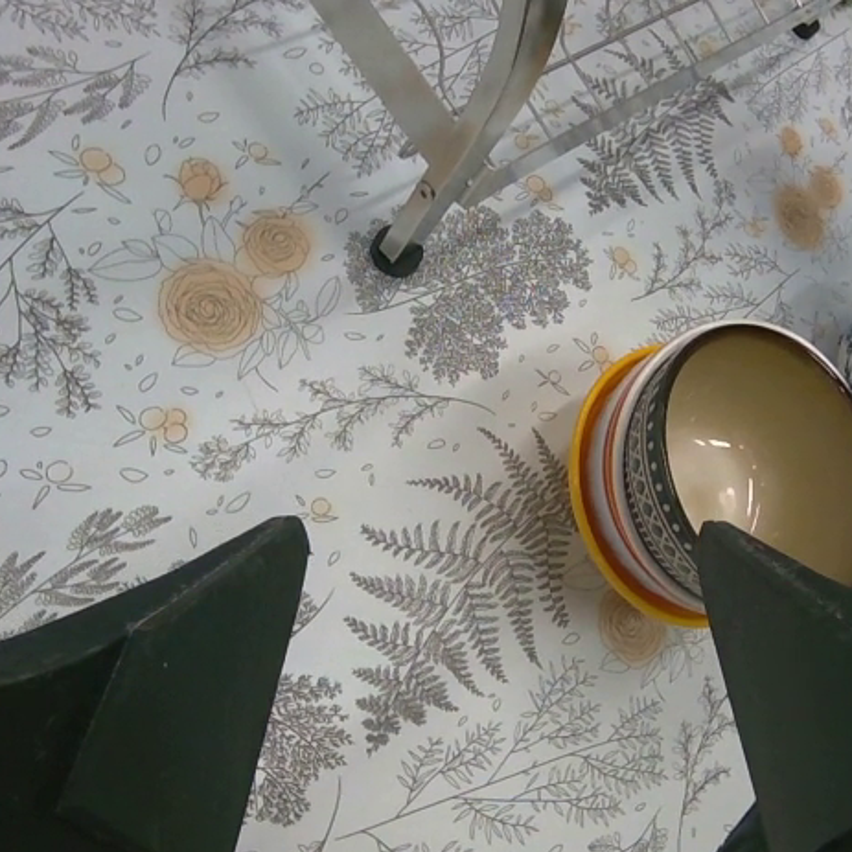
With the gripper at the image centre, which of its sides is more likely to bump the floral table cover seen at (179, 359), left or right?

left

After spinning the image half a turn, is the dish rack seen at (564, 78) on the right-hand side?

no

